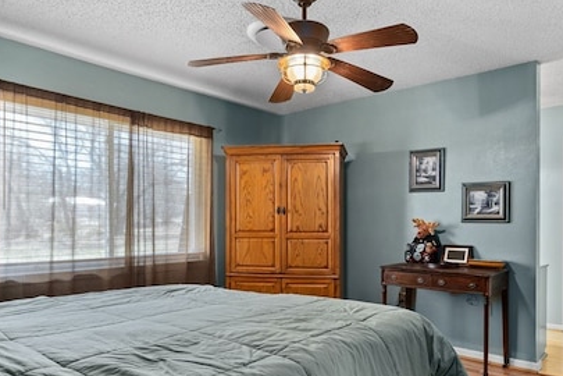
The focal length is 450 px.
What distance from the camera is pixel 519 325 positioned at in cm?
345

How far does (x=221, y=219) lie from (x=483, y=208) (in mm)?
2431

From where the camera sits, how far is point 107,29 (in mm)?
3064

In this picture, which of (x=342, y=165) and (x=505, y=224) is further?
(x=342, y=165)

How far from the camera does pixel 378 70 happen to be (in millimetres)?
3719

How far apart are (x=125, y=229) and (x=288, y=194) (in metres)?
1.43

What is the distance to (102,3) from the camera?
270 centimetres

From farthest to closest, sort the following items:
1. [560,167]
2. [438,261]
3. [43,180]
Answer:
[560,167]
[438,261]
[43,180]

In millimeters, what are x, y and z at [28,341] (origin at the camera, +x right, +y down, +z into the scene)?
(-849, 520, 1531)

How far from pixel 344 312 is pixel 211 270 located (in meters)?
2.44

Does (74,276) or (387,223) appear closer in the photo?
(74,276)

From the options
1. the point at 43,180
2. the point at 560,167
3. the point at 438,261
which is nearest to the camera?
the point at 43,180

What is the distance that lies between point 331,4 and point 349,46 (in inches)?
22.2

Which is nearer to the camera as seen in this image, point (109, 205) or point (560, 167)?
point (109, 205)

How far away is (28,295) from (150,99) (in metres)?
1.83

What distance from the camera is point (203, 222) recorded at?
4221 millimetres

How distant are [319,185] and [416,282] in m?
1.23

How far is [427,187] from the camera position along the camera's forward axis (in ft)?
13.3

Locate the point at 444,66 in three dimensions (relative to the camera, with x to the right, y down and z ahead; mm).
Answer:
(1322, -980, 3621)

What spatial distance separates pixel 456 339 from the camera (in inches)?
149

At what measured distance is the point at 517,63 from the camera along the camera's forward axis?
11.5 ft

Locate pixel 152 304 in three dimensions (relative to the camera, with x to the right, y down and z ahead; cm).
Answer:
(-64, 58, 223)

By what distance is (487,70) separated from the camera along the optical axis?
12.1 ft
